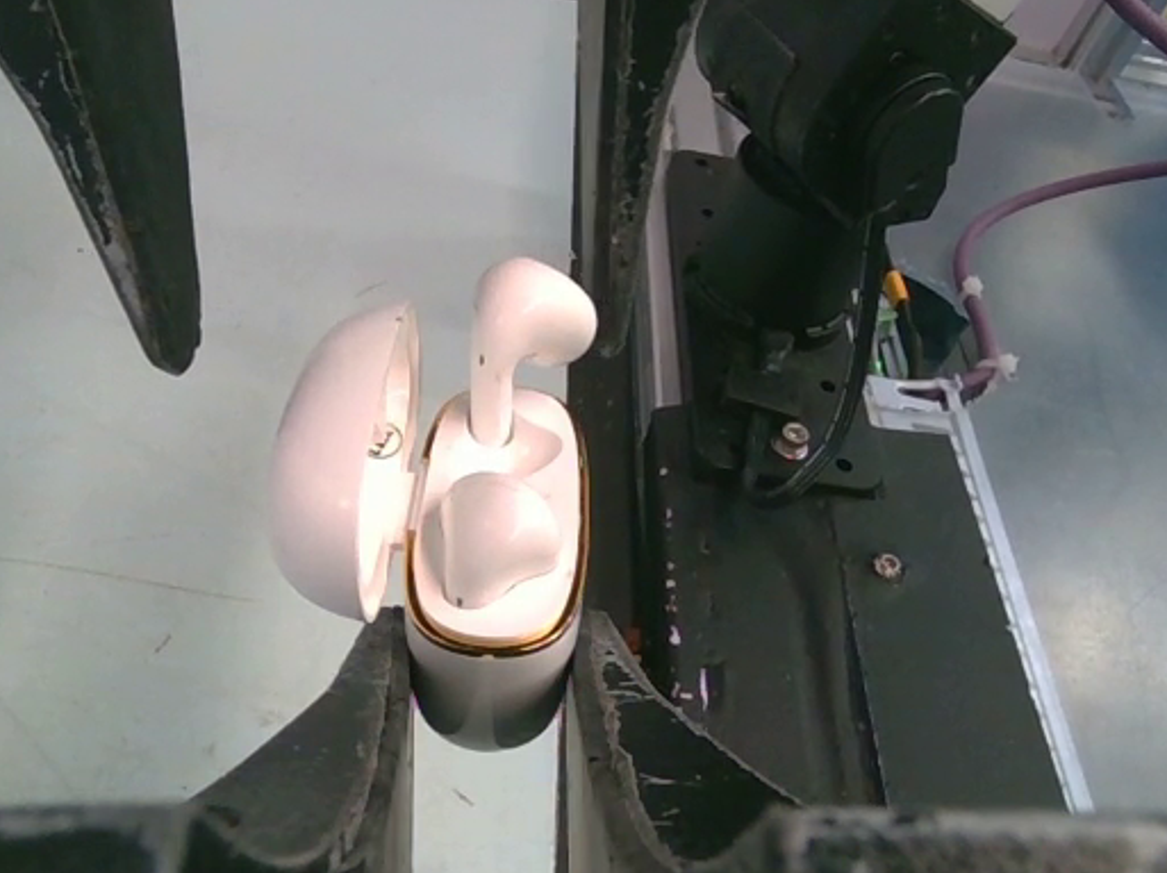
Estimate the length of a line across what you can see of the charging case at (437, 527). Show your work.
Physical size ≈ 4.2 cm
Endpoints: (281, 426), (579, 618)
Apparent size = √((579 - 281)² + (618 - 426)²) = 354 px
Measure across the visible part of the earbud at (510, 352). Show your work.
Physical size ≈ 1.5 cm
Endpoints: (474, 350), (577, 357)
Apparent size = √((577 - 474)² + (357 - 350)²) = 103 px
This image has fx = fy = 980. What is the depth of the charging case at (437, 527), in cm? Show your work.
Distance = focal length × physical size / apparent size = 980 × 4.2 / 354 = 11.6 cm
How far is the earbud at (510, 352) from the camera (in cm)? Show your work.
Distance = focal length × physical size / apparent size = 980 × 1.5 / 103 = 14.3 cm
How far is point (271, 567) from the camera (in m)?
0.298
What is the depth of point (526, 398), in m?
0.143
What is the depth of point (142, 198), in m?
0.138
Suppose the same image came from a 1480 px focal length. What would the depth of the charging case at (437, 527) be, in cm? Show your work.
Distance = focal length × physical size / apparent size = 1480 × 4.2 / 354 = 17.6 cm
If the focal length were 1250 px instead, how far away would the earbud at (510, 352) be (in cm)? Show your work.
Distance = focal length × physical size / apparent size = 1250 × 1.5 / 103 = 18.2 cm
